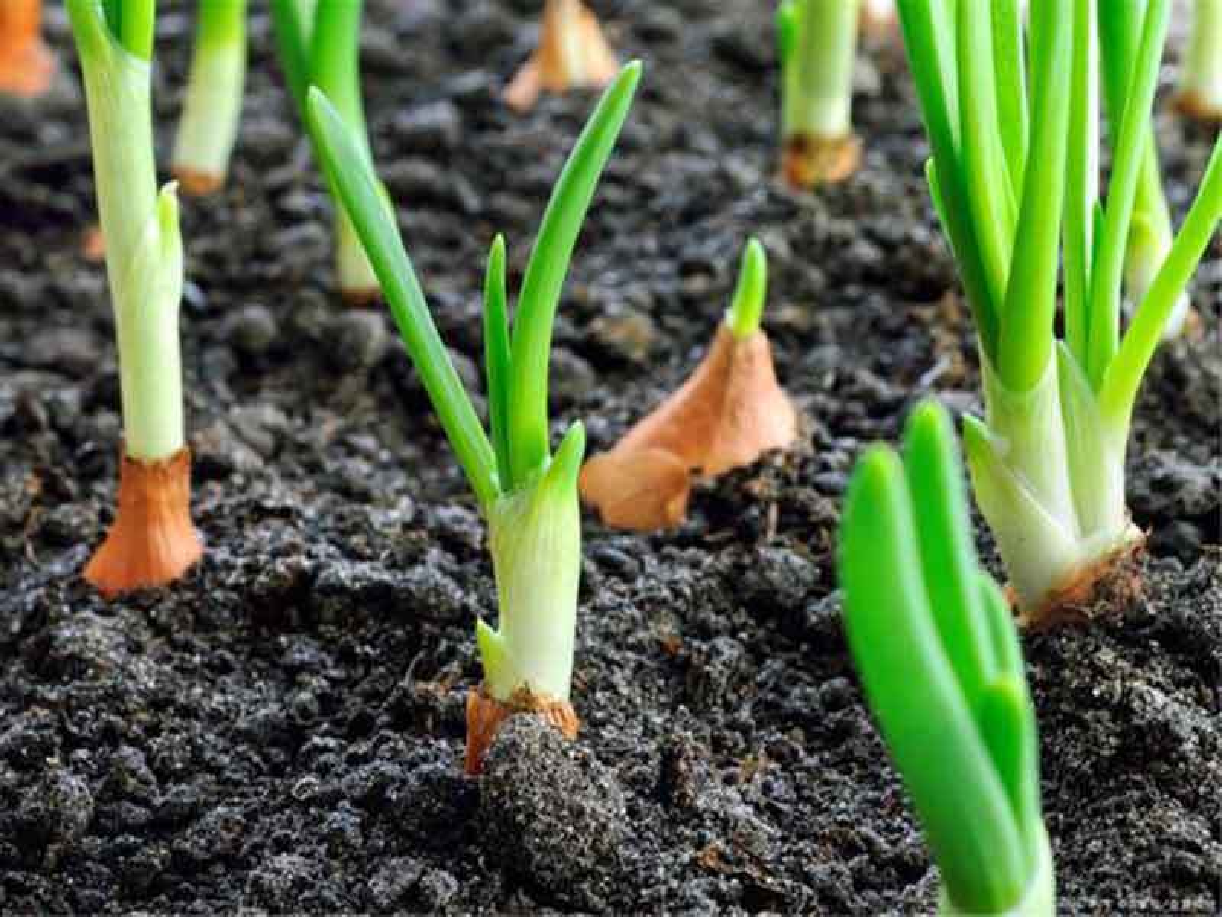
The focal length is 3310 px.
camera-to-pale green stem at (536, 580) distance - 16.1 inches
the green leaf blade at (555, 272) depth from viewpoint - 15.7 inches
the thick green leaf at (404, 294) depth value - 16.0 inches
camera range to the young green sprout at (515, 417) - 15.9 inches
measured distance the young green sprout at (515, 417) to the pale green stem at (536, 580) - 0.8 inches
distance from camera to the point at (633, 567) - 18.6 inches
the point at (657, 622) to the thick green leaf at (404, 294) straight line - 2.9 inches
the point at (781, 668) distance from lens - 17.8 inches
